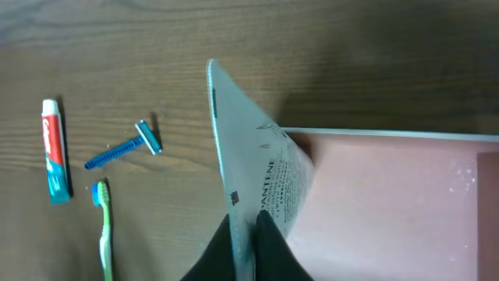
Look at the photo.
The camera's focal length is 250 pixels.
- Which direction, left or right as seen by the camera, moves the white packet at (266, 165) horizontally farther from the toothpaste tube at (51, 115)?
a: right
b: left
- a
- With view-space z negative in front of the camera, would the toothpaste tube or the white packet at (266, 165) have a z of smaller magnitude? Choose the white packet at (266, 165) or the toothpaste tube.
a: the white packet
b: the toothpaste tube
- a
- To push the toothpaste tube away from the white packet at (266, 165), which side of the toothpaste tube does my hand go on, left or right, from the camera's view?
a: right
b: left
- a
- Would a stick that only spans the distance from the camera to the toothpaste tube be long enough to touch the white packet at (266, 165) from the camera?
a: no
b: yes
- b
